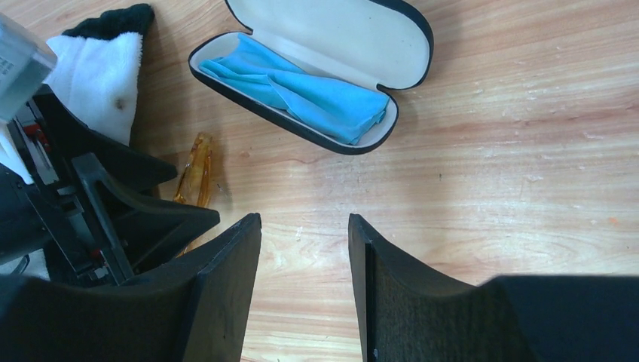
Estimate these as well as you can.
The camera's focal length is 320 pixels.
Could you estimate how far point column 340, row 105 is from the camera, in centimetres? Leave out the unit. 21.8
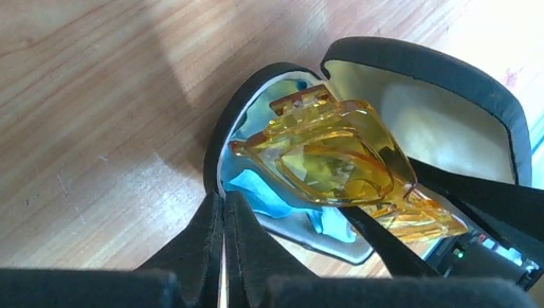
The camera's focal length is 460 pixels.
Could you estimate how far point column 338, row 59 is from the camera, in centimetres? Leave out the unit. 15.0
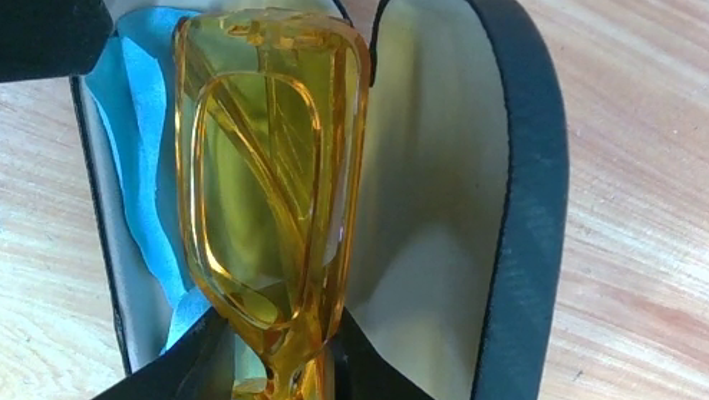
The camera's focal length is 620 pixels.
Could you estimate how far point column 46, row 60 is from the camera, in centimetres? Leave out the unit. 10.0
